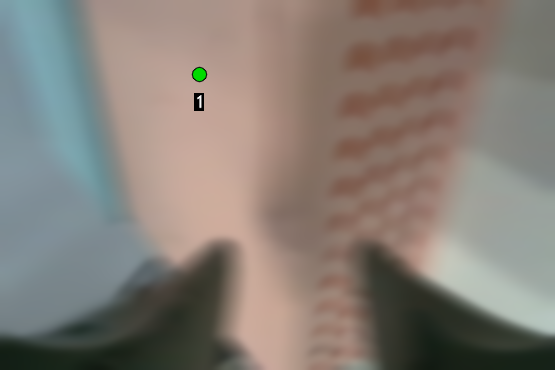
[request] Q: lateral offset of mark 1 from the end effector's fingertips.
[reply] 3.5cm to the left
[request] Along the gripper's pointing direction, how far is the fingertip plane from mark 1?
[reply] 5.1cm
